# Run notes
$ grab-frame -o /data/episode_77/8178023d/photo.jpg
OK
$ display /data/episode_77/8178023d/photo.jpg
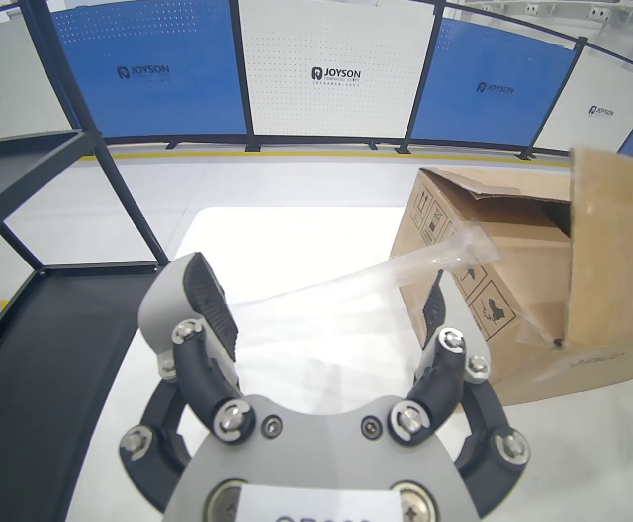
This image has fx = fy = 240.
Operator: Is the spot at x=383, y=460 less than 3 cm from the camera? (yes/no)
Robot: No.
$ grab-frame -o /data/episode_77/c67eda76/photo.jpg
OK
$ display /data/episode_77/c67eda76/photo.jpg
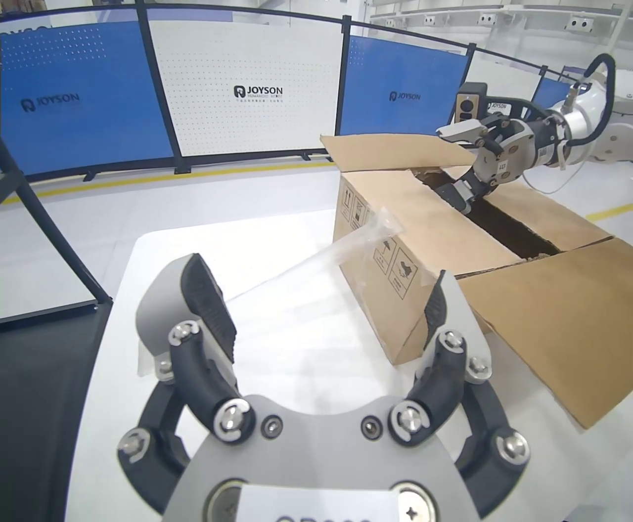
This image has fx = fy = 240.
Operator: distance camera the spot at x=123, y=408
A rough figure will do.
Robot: 24 cm.
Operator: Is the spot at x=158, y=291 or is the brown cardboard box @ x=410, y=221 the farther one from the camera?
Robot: The brown cardboard box @ x=410, y=221.
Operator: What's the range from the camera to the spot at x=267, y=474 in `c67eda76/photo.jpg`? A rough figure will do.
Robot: 5 cm.
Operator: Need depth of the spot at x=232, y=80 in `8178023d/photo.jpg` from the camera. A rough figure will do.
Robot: 177 cm.
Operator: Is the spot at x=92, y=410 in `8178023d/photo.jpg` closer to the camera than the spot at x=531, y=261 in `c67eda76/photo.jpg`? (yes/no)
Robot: No.
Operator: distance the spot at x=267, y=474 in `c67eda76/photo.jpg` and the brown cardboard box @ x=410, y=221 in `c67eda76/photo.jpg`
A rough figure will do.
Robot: 26 cm.
